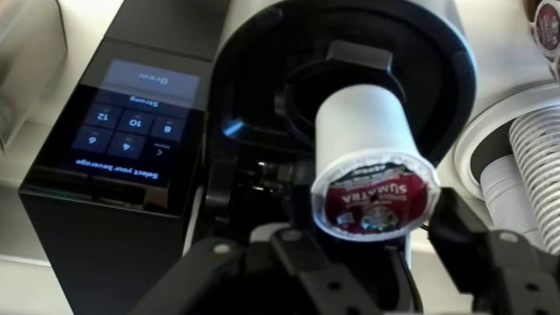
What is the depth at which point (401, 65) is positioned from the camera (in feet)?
0.641

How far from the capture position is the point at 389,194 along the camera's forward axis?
6.16 inches

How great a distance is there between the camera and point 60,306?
520mm

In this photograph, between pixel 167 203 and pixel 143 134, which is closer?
pixel 167 203

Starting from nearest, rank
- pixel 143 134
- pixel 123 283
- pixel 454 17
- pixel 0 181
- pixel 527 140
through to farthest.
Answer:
pixel 454 17 → pixel 143 134 → pixel 123 283 → pixel 527 140 → pixel 0 181

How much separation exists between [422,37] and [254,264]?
118mm

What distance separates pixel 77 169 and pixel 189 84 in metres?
0.089

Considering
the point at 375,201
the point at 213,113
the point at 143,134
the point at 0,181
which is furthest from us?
the point at 0,181

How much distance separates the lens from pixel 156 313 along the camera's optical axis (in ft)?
0.306

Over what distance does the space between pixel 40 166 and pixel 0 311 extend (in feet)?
1.231

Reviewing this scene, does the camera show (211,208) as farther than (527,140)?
No

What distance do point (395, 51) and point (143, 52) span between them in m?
0.177

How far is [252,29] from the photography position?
0.184 m

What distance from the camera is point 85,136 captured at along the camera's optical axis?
246 millimetres

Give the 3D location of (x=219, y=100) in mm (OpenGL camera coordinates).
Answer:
(-29, 27, -214)

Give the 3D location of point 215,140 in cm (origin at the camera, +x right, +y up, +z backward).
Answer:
(-3.3, 0.9, -23.0)

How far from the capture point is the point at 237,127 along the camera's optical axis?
227 mm

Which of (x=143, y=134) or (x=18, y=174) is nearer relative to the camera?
(x=143, y=134)

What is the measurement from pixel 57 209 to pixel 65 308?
1.158 feet

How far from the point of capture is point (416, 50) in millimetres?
188

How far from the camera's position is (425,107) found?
0.216 m

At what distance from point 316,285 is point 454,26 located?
12.4 cm

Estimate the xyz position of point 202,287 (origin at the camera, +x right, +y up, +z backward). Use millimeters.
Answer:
(-18, -29, -101)
